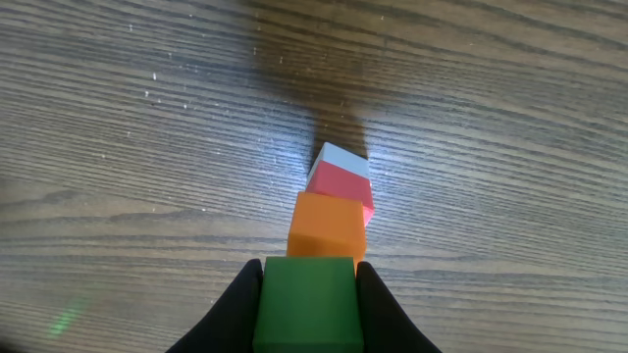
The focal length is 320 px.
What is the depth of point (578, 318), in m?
0.216
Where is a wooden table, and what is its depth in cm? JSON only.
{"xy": [138, 147], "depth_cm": 17.9}
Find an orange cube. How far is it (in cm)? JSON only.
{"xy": [329, 226], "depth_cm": 11.1}
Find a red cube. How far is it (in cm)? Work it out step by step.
Position in the image: (342, 184)
Edge pixels: (314, 171), (373, 205)
Size in pixels = √((373 - 314)² + (205 - 171)²) = 68 px
Physical size ≈ 2.9 cm
Depth = focal length · physical size / size in pixels = 320 · 2.9 / 68 = 13.6 cm
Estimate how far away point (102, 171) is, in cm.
18.8
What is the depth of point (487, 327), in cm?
22.6
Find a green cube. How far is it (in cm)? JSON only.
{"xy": [306, 313], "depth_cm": 7.9}
